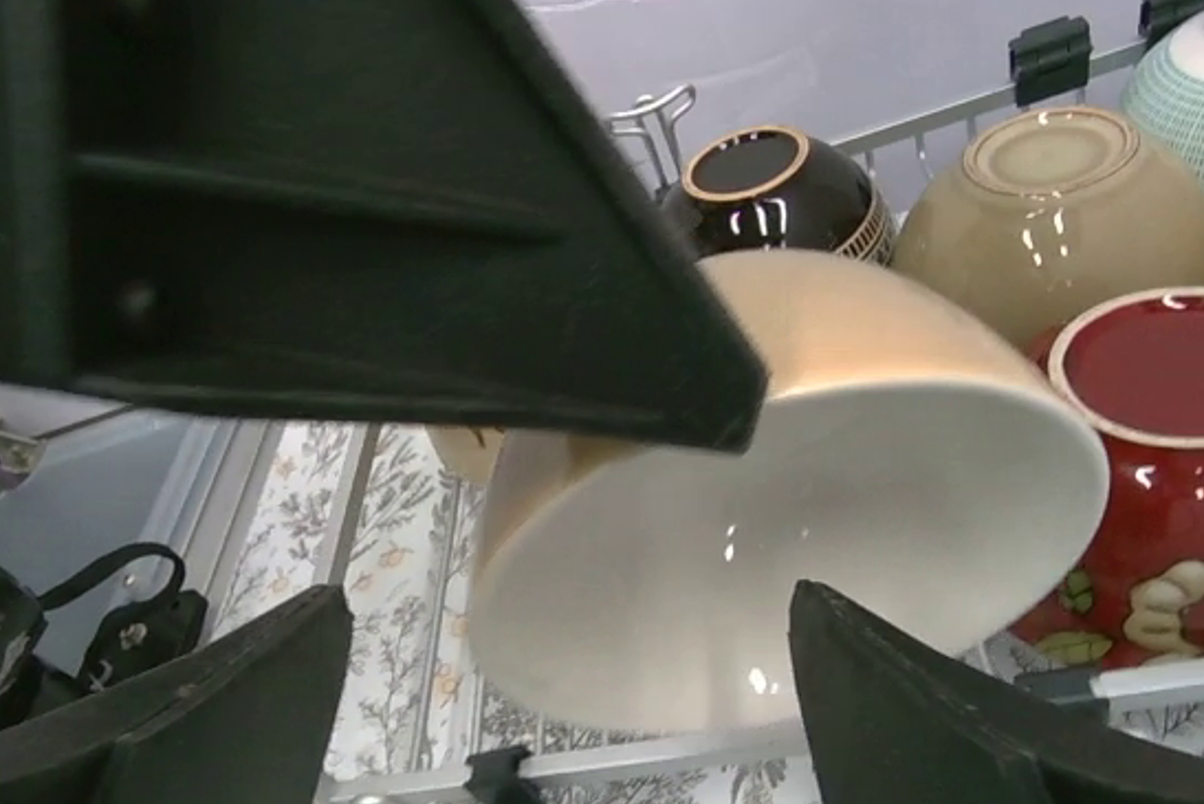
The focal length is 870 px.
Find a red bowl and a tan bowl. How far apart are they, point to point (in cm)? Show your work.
Red bowl: at (1169, 371), depth ≈ 21.3 cm
Tan bowl: at (918, 476), depth ≈ 14.5 cm
Difference across the image ≈ 9.5 cm
Depth difference = 21.3 - 14.5 = 6.8 cm
Total distance = √(difference across the image² + depth difference²) = √(9.5² + 6.8²) = 11.7 cm
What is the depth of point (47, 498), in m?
0.618
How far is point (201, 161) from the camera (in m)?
0.085
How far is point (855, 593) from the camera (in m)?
0.173
